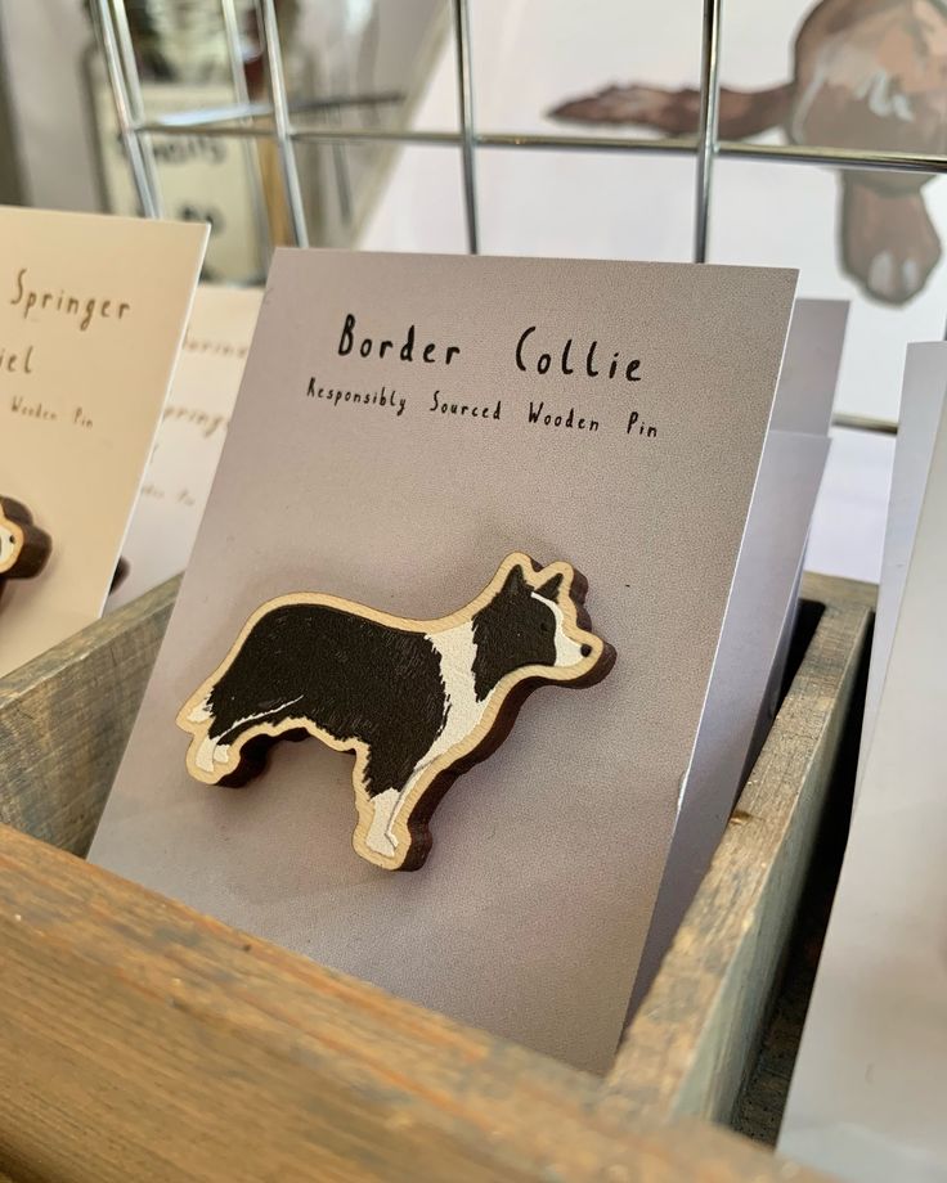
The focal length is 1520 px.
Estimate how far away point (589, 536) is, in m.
0.155
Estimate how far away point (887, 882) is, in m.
0.137
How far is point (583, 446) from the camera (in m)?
0.158
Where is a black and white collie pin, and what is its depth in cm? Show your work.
Position in the image: (394, 693)
Edges: (189, 747), (598, 639)
Apparent size = sqrt((598 - 189)^2 + (747 - 639)^2) = 423 px
Actual size: about 4.2 cm
Distance from the camera = focal length * actual size / apparent size = 1520 * 4.2 / 423 = 15.1 cm
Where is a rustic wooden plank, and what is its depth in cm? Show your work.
Position in the image: (745, 893)
Edges: (664, 1116), (861, 588)
Apparent size = sqrt((861 - 664)^2 + (1116 - 588)^2) = 564 px
Actual size: about 5.0 cm
Distance from the camera = focal length * actual size / apparent size = 1520 * 5.0 / 564 = 13.5 cm
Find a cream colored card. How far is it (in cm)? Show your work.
Position in the image: (420, 527)
Edges: (381, 984), (555, 264)
Apparent size = sqrt((555 - 381)^2 + (984 - 264)^2) = 741 px
Actual size: about 7.7 cm
Distance from the camera = focal length * actual size / apparent size = 1520 * 7.7 / 741 = 15.8 cm
